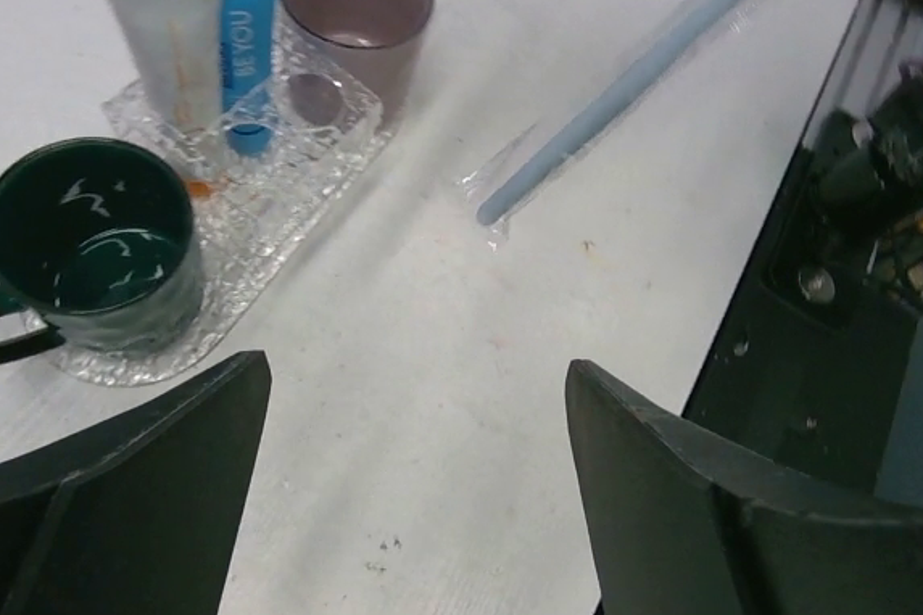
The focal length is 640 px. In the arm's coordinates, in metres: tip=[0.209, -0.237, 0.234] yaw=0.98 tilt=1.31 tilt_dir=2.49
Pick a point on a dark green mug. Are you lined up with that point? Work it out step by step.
Dark green mug: at (89, 242)
Where the gripper would land, going straight down: (339, 487)
Error right in the image ≈ -0.147 m
Error up in the image ≈ 0.121 m
Image right, in the arm's axes = (cos(yaw), sin(yaw)) = (cos(0.98), sin(0.98)) = (0.557, 0.830)
Image up, in the arm's axes = (-sin(yaw), cos(yaw)) = (-0.830, 0.557)
Move = error right * image right + error up * image up = -0.147 * (0.557, 0.830) + 0.121 * (-0.830, 0.557) = (-0.182, -0.055) m
Target = tip + move = (0.209, -0.237) + (-0.182, -0.055) = (0.027, -0.292) m
Distance to move = sqrt((-0.182)^2 + (-0.055)^2) = 0.190 m
Lined up (within 0.02 m)? 0.190 >= 0.02, so no
